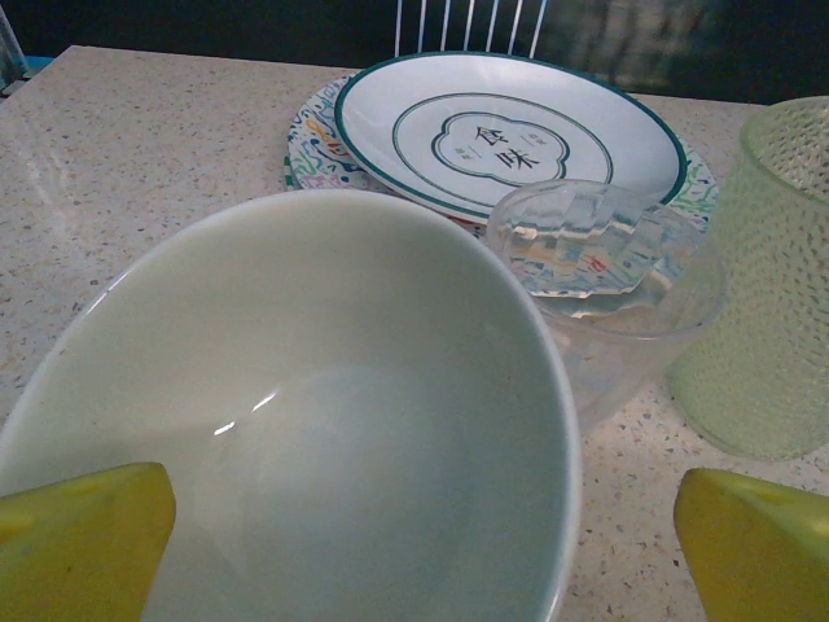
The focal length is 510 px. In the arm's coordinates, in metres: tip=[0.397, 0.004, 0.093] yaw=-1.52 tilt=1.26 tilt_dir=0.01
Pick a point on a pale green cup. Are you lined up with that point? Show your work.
Pale green cup: at (777, 298)
Going straight down, the gripper lands at: (392, 614)
Error right in the picture: about 0.111 m
Error up in the picture: about 0.070 m
Picture right, in the arm's axes = (cos(yaw), sin(yaw)) = (cos(-1.52), sin(-1.52)) = (0.051, -0.999)
Picture up, in the arm's axes = (-sin(yaw), cos(yaw)) = (0.999, 0.051)
Move = error right * picture right + error up * picture up = 0.111 * (0.051, -0.999) + 0.070 * (0.999, 0.051) = (0.076, -0.107) m
New position = tip + move = (0.397, 0.004) + (0.076, -0.107) = (0.473, -0.103) m
Length of the move = sqrt(0.076^2 + (-0.107)^2) = 0.131 m
Lined up (within 0.02 m)? 0.131 >= 0.02, so no
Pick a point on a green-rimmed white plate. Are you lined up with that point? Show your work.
Green-rimmed white plate: at (505, 144)
Going straight down, the gripper lands at: (392, 614)
Error right in the picture: about 0.058 m
Error up in the picture: about 0.249 m
Picture right, in the arm's axes = (cos(yaw), sin(yaw)) = (cos(-1.52), sin(-1.52)) = (0.051, -0.999)
Picture up, in the arm's axes = (-sin(yaw), cos(yaw)) = (0.999, 0.051)
Move = error right * picture right + error up * picture up = 0.058 * (0.051, -0.999) + 0.249 * (0.999, 0.051) = (0.252, -0.045) m
New position = tip + move = (0.397, 0.004) + (0.252, -0.045) = (0.649, -0.041) m
Length of the move = sqrt(0.252^2 + (-0.045)^2) = 0.256 m
Lined up (within 0.02 m)? 0.256 >= 0.02, so no
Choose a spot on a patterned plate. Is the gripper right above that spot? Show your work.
Patterned plate: at (314, 156)
Going straight down, the gripper lands at: (392, 614)
Error right in the picture: about -0.055 m
Error up in the picture: about 0.216 m
Picture right, in the arm's axes = (cos(yaw), sin(yaw)) = (cos(-1.52), sin(-1.52)) = (0.051, -0.999)
Picture up, in the arm's axes = (-sin(yaw), cos(yaw)) = (0.999, 0.051)
Move = error right * picture right + error up * picture up = -0.055 * (0.051, -0.999) + 0.216 * (0.999, 0.051) = (0.213, 0.066) m
New position = tip + move = (0.397, 0.004) + (0.213, 0.066) = (0.610, 0.070) m
Length of the move = sqrt(0.213^2 + 0.066^2) = 0.223 m
Lined up (within 0.02 m)? 0.223 >= 0.02, so no
